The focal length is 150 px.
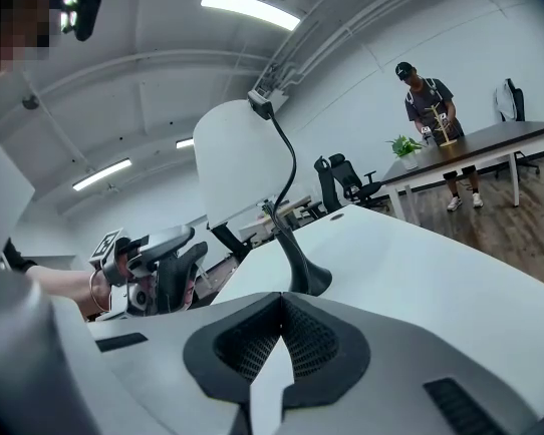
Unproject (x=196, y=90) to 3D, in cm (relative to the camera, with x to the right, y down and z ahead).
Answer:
(-151.2, -247.1, 230.9)

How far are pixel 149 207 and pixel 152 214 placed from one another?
0.730 feet

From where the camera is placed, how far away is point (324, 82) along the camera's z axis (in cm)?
232.7

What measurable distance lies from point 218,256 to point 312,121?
4.412 metres

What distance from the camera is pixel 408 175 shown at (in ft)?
2.253

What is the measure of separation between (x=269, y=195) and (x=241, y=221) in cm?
477.3

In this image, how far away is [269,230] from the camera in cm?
202.4

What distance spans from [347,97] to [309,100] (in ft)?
2.905

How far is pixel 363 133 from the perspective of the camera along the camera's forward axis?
2.301 metres

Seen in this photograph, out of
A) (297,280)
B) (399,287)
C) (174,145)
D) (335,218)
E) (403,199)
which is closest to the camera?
(399,287)

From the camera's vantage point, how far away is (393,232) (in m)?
0.310

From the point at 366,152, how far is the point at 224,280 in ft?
12.374

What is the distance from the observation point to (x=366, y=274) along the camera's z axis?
0.245 meters

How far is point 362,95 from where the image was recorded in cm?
196.3

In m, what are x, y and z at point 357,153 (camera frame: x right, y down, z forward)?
(1.650, -1.245, 2.564)

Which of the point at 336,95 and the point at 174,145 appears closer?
the point at 336,95

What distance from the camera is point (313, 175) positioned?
3.620 m

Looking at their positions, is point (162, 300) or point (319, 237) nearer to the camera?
point (162, 300)

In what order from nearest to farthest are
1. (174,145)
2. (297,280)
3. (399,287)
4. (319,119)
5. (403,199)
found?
(399,287) < (297,280) < (403,199) < (319,119) < (174,145)

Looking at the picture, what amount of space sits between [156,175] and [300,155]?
4.184 meters

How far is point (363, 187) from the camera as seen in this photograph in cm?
225.7

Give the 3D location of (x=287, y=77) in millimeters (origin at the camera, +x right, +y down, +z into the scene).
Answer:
(258, -2661, 2274)

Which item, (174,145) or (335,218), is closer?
(335,218)
